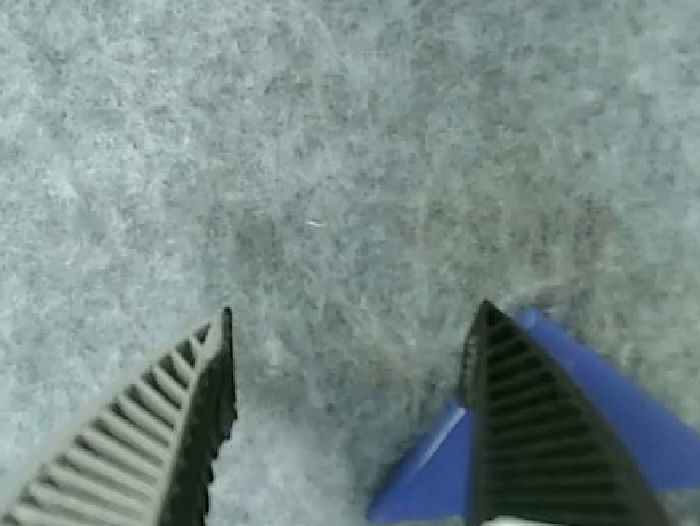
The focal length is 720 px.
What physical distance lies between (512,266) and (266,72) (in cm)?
5.9

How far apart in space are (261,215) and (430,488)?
58 mm

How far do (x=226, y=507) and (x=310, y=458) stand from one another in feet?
0.06

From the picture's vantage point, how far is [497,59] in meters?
0.14

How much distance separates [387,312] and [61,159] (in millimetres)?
68

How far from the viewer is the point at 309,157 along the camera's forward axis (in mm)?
136

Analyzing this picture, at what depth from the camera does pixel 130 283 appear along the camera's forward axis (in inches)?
5.25

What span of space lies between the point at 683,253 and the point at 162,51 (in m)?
0.10

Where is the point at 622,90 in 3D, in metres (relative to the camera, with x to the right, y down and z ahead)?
(0.051, -0.033, 0.139)

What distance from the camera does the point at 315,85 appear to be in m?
0.14

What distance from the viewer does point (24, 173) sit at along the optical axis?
0.13m

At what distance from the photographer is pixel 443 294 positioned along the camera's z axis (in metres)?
0.14

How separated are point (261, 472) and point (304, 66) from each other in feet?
0.25

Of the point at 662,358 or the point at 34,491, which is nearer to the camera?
the point at 34,491

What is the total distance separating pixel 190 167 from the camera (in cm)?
13.4

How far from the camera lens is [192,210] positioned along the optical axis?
0.13 metres

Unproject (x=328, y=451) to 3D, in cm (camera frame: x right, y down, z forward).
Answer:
(-0.4, 3.5, 13.7)

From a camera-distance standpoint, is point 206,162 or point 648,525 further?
point 206,162

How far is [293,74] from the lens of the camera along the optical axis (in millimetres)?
135

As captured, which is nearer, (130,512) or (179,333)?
(130,512)

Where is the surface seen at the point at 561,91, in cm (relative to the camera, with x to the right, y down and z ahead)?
(4.0, -3.2, 13.9)
